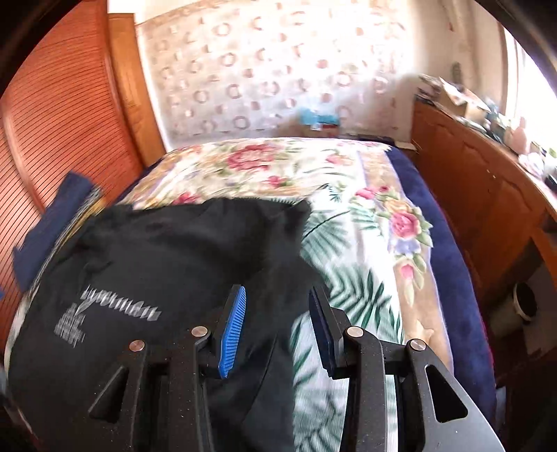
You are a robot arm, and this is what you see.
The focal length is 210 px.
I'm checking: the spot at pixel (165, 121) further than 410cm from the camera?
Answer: No
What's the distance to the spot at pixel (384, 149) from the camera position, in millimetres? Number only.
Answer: 924
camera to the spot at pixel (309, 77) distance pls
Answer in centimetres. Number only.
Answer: 140.1
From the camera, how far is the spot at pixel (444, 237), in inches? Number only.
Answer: 18.0
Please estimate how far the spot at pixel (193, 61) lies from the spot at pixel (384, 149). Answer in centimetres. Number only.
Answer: 175.3
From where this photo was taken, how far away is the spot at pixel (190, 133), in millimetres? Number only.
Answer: 1880
